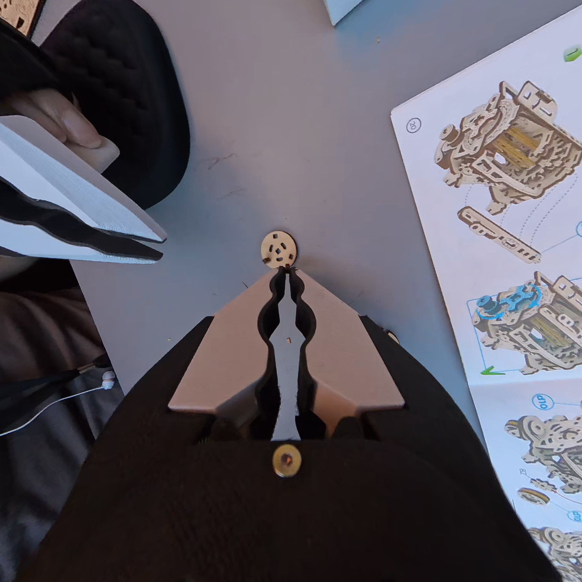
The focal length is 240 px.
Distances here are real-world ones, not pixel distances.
What is the Euclidean distance between pixel x=440, y=306 and pixel x=229, y=403? Reply in plain English. Answer: A straight line from pixel x=440, y=306 to pixel x=229, y=403 would be 4.9 inches long.
So how far away from us is pixel x=229, y=403 in this picture? Reply in plain English. Answer: Pixel x=229, y=403 sits 2.6 inches from the camera.
Which is farther from the spot the photo was taken from, pixel x=576, y=251 or pixel x=250, y=1? Reply in plain English. Answer: Measured from the camera, the farther of pixel x=576, y=251 and pixel x=250, y=1 is pixel x=250, y=1.
Determine the distance from pixel x=389, y=435 to pixel x=250, y=1. Reply in plain English. Answer: The distance of pixel x=389, y=435 from pixel x=250, y=1 is about 8.4 inches.
Tell me the distance between pixel x=475, y=478 and pixel x=573, y=411. Reply in plain English. Answer: The distance separating pixel x=475, y=478 and pixel x=573, y=411 is roughly 5.0 inches.
distance from camera to pixel x=389, y=435? Reply in plain English. Answer: From the viewpoint of this photo, pixel x=389, y=435 is 2.3 inches away.
What distance is pixel x=573, y=411 from the camera at? Reply in plain English. Answer: The estimated depth of pixel x=573, y=411 from the camera is 4.8 inches.
